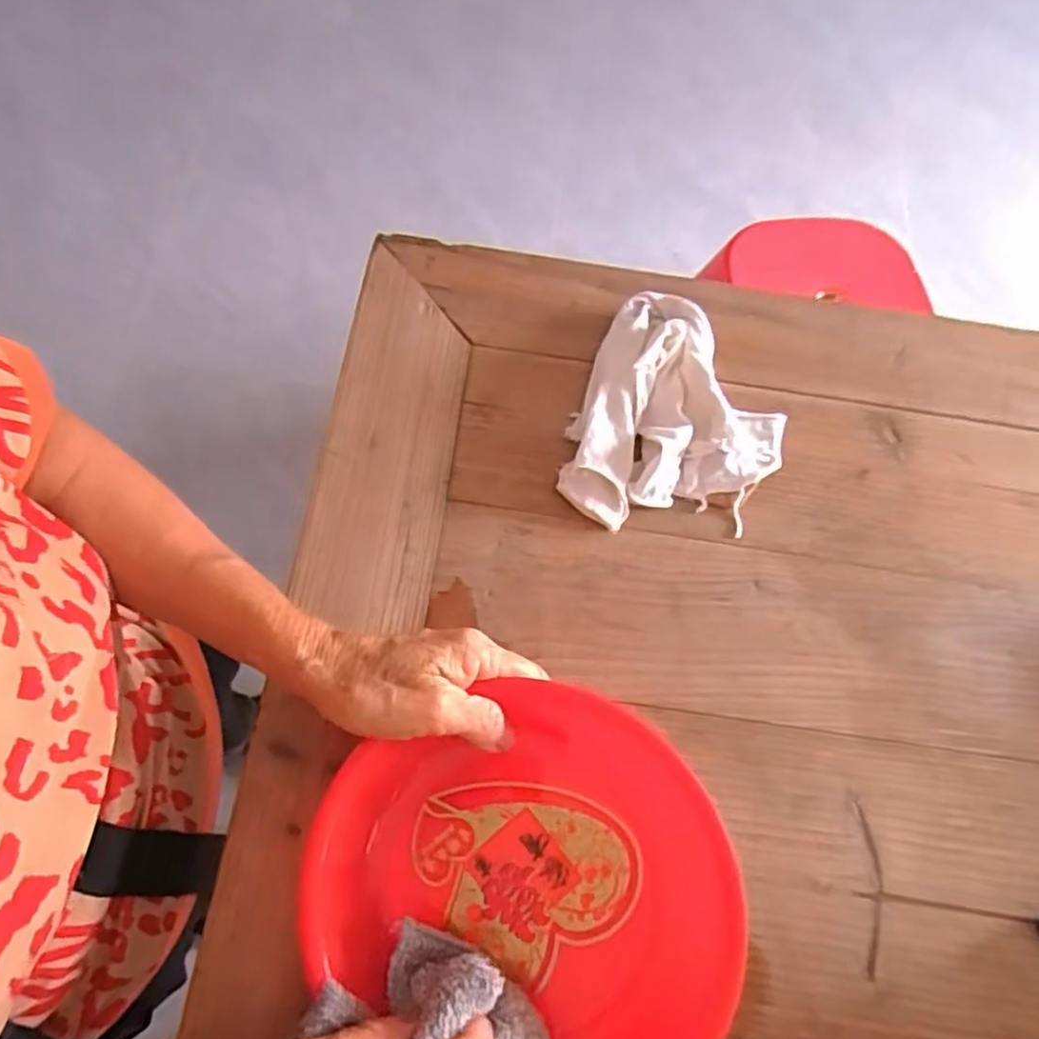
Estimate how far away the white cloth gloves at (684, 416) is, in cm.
45.7
